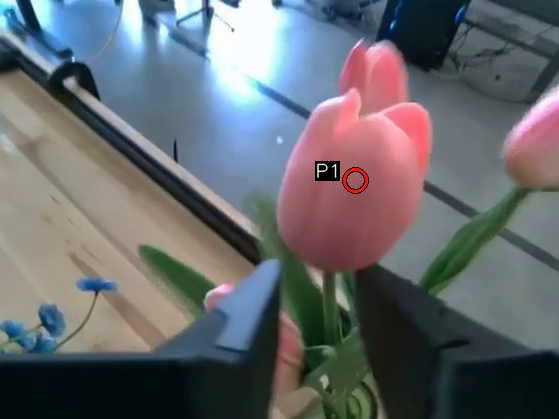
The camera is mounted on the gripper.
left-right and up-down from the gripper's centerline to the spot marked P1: right: 0.004 meters; up: 0.034 meters
